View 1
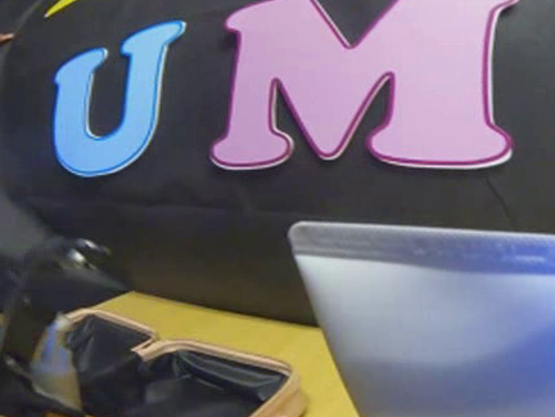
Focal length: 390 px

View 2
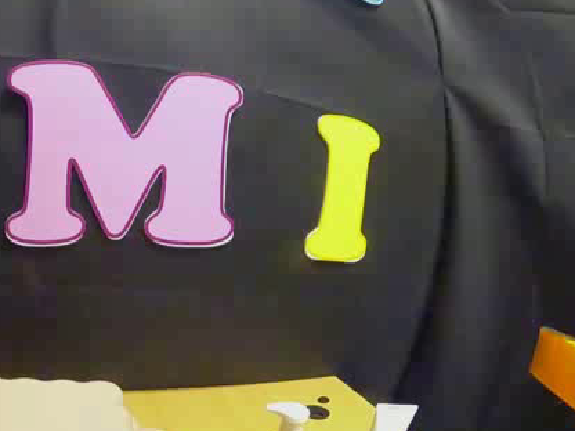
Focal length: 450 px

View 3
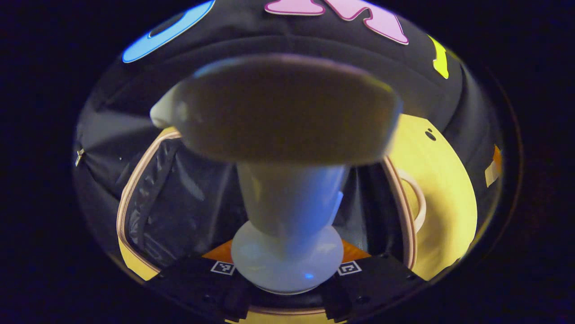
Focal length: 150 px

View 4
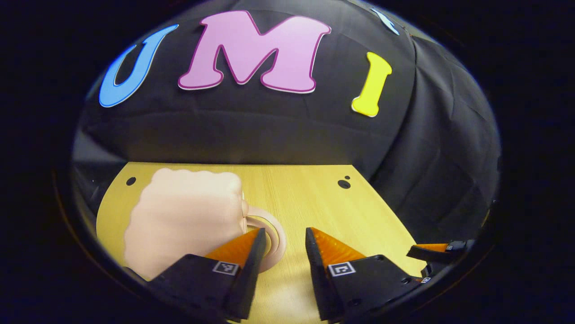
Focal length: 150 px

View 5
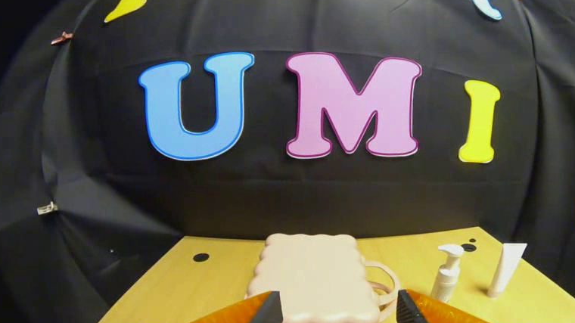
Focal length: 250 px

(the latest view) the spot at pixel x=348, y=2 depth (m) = 0.533
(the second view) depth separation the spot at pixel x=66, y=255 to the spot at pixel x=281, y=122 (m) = 0.165
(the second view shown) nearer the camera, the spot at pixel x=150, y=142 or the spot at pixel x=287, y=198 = spot at pixel x=150, y=142
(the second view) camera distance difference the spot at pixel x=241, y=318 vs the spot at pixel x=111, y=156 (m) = 0.188
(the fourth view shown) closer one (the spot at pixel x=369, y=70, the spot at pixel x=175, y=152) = spot at pixel x=369, y=70
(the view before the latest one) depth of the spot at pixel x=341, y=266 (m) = 0.061
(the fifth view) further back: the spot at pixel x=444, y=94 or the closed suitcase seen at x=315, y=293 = spot at pixel x=444, y=94
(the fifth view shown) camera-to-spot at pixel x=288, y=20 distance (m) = 0.556
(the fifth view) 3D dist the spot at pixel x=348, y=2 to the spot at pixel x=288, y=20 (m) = 0.175
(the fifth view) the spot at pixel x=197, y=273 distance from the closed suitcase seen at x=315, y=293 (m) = 0.455
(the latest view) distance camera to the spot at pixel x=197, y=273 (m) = 0.622
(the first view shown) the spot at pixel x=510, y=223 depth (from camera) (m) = 0.354
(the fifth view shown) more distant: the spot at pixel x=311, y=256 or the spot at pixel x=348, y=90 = spot at pixel x=348, y=90
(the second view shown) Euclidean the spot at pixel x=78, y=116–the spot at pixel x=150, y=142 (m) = 0.113
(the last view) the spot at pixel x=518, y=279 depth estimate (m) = 0.356
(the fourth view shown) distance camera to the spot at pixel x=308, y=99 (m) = 0.381
